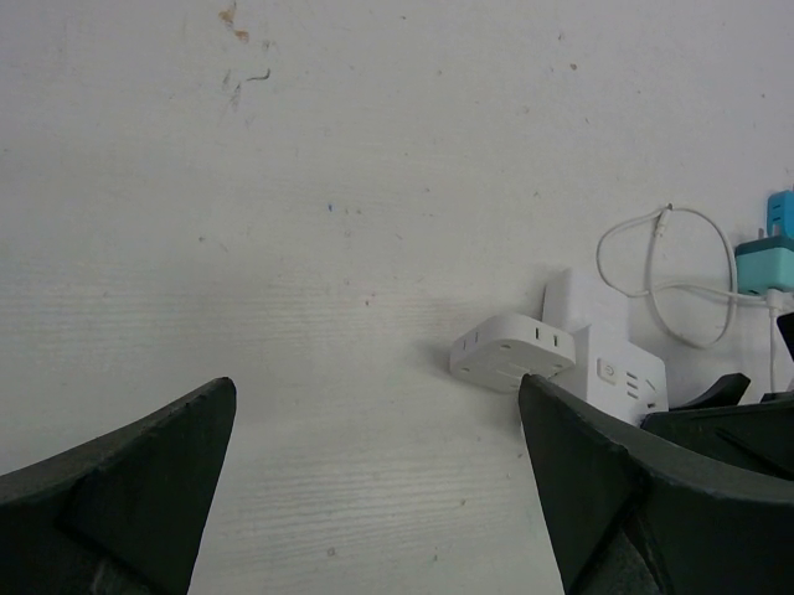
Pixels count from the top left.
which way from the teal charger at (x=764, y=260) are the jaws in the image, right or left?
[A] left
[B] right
[A]
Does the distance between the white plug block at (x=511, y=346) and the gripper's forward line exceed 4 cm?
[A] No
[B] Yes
[B]
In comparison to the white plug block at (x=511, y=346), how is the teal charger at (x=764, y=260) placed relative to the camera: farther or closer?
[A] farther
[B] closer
[A]
